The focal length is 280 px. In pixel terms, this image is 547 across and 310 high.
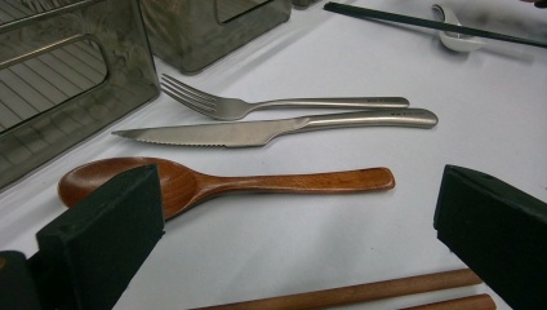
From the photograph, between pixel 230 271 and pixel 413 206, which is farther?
pixel 413 206

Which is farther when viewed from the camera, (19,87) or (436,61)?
(436,61)

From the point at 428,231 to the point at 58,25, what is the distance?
0.220m

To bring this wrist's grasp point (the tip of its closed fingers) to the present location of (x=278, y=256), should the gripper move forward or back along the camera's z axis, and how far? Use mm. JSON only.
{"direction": "forward", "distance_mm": 29}

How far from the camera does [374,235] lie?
153 millimetres

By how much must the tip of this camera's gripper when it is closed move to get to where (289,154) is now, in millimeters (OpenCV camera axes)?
(1, -7, 71)

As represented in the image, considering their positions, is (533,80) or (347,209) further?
(533,80)

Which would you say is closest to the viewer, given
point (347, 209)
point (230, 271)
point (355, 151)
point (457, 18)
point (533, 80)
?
point (230, 271)

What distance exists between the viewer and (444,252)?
150 mm

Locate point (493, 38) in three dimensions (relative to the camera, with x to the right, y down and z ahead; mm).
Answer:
(242, -127, 303)

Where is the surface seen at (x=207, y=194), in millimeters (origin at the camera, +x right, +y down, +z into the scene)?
(-35, 22, 150)

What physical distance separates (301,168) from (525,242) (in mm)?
123

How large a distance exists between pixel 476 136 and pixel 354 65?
0.116m

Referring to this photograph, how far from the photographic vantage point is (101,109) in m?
0.174

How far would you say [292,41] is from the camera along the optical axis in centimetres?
27.8

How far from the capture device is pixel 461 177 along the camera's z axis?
0.077 meters

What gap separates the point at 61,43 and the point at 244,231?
13.2 centimetres

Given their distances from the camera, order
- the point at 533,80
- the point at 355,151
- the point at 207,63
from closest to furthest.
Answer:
1. the point at 355,151
2. the point at 207,63
3. the point at 533,80

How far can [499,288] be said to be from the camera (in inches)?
2.67

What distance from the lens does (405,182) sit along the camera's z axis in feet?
0.582

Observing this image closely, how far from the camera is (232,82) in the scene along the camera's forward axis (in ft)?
0.748

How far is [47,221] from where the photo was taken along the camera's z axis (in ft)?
0.468

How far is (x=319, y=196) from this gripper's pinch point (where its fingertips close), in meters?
0.059

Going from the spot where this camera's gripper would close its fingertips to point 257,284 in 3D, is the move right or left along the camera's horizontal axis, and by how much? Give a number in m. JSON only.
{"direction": "left", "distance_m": 0.018}

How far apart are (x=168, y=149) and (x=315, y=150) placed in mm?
96

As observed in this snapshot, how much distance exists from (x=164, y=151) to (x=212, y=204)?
50 millimetres

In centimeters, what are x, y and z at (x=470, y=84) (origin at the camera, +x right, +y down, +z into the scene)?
(18.4, -6.5, 25.8)
